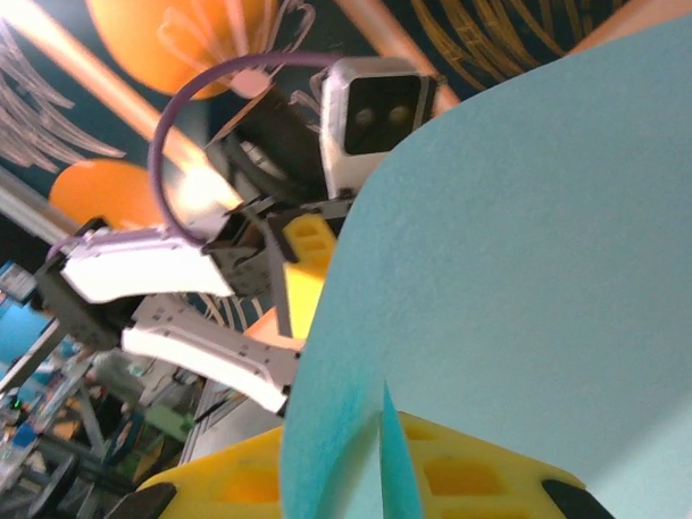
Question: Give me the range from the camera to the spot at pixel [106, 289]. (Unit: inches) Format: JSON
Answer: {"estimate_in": 17.4}

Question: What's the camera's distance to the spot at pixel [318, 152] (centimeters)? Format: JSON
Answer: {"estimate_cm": 31.3}

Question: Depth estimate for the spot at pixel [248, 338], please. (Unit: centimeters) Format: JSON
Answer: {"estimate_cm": 52.7}

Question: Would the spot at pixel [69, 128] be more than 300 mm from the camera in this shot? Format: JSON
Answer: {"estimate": true}

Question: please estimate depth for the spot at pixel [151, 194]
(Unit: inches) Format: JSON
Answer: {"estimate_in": 30.1}

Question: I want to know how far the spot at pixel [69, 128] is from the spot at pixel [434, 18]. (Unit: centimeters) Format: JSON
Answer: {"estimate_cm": 58.2}

